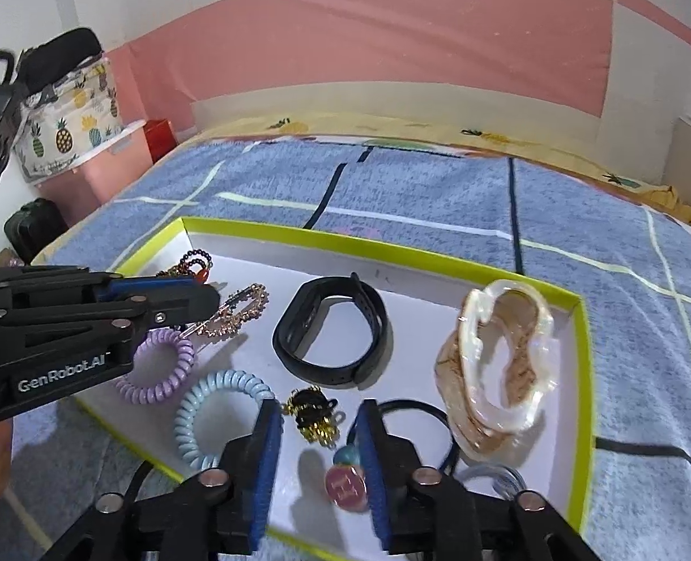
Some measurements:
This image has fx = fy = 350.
> What's the range from the camera to the point at x=75, y=205? A rough figure will do. Answer in a sentence.
I'd say 1082 millimeters.
> What's the depth of the point at x=274, y=317 in this frame? A rough figure will do. Answer in a sentence.
I'd estimate 199 millimeters.
> Which of the point at x=110, y=120 and the point at x=91, y=252 is the camera farther from? Answer in a sentence.
That would be the point at x=110, y=120.
> Give an estimate of the distance between the point at x=185, y=349 and the point at x=164, y=197. A rough figure will do. Tell me briefly.
Somewhere around 245 millimeters.
> Can you tell me which is farther away, the point at x=164, y=197 or the point at x=213, y=344? Answer in a sentence.
The point at x=164, y=197 is further.
> In this picture, how far from the camera is the point at x=185, y=349? A rough figure will do. Tell me briefly.
Looks like 175 millimeters.
> How distant is the point at x=213, y=344 from the point at x=91, y=252? A rough figure will do. Tell me briefly.
Close to 222 millimeters.
